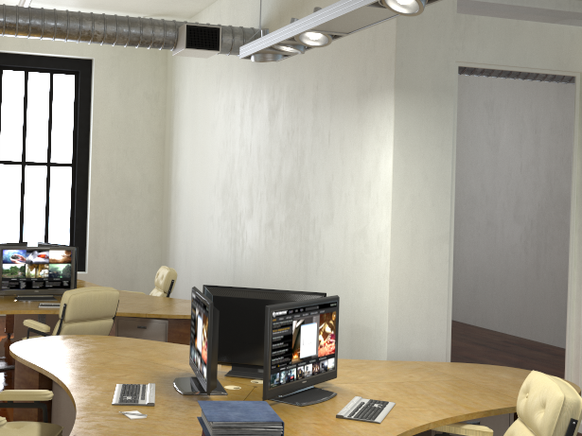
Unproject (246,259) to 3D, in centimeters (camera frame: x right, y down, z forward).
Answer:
(-52, 48, 964)

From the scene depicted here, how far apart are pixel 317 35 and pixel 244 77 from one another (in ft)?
15.3

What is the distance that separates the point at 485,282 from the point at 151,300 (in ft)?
20.6

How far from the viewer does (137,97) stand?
1286 cm

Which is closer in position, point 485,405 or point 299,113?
point 485,405

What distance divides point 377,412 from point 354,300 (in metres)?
2.73

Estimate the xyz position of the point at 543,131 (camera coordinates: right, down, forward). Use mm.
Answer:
(3491, -1212, 12244)

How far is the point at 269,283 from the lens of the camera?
354 inches

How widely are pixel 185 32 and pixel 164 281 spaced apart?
290 centimetres

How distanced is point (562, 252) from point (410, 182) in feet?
18.9

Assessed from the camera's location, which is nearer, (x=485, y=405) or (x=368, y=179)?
(x=485, y=405)

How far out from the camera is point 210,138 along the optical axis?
10.9 meters

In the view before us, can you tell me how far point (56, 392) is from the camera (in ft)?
18.8

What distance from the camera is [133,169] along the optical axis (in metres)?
12.9

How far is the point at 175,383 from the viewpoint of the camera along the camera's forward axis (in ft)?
16.3

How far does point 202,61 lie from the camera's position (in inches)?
448

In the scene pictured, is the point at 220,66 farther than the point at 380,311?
Yes

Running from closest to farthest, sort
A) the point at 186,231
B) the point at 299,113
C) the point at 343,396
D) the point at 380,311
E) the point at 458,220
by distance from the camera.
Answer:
the point at 343,396 → the point at 380,311 → the point at 299,113 → the point at 186,231 → the point at 458,220

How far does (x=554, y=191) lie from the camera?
12.0 m

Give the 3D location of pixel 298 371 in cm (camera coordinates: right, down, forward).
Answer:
(3, 86, 481)

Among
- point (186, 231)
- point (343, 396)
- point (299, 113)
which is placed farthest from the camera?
point (186, 231)

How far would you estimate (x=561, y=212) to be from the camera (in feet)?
39.0

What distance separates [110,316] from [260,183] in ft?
8.20
